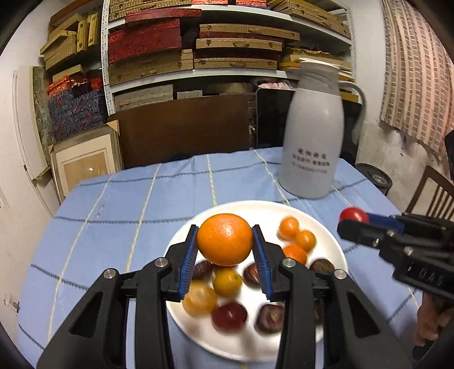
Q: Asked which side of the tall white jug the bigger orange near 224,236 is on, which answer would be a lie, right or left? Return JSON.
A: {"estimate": "right"}
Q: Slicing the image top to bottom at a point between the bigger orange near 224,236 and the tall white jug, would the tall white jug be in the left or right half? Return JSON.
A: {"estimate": "right"}
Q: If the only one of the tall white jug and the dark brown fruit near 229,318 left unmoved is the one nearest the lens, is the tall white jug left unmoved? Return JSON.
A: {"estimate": "no"}
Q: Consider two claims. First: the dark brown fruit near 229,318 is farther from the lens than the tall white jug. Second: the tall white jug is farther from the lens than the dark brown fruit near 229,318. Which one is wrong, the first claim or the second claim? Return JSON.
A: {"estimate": "the first claim"}
